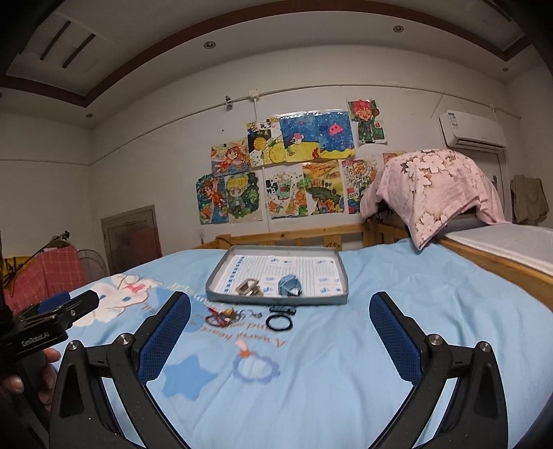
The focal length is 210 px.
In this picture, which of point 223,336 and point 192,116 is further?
point 192,116

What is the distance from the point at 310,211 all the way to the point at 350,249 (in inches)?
15.06

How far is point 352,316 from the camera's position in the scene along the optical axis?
36.5 cm

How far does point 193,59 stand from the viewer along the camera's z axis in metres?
1.287

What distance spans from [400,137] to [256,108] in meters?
1.107

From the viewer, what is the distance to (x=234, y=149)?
1.484m

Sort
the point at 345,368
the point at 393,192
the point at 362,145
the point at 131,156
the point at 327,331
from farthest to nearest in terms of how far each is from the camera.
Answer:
the point at 131,156, the point at 362,145, the point at 393,192, the point at 327,331, the point at 345,368

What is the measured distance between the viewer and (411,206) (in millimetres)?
638

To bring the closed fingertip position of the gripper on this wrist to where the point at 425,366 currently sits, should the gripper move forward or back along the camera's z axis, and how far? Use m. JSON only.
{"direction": "back", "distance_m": 0.080}

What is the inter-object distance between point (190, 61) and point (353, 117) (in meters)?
1.485

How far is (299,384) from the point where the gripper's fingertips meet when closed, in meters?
0.180

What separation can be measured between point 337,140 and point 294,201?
0.538m

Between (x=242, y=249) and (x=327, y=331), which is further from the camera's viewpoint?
(x=242, y=249)

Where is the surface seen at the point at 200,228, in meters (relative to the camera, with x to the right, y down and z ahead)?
(-0.613, -0.040, 1.611)

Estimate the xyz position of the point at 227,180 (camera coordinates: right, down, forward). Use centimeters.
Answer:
(-37.8, -39.2, 152.3)

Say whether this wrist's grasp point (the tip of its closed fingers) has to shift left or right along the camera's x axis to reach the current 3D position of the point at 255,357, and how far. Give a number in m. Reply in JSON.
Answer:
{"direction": "left", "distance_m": 0.036}

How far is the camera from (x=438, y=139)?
1.209 metres

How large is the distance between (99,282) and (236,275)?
43.1cm

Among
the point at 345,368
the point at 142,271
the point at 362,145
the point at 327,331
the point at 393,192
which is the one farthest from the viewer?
the point at 362,145

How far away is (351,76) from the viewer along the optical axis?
1256 millimetres

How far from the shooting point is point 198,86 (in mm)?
1455

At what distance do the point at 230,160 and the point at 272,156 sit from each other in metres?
0.324

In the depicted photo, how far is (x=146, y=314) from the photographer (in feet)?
1.227

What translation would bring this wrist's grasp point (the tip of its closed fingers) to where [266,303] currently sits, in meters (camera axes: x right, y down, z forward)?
(-0.028, 0.129, 0.353)

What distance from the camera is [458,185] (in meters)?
0.564

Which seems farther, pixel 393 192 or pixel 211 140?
pixel 211 140

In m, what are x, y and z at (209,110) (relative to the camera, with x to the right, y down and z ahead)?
(-0.568, -1.014, 1.471)
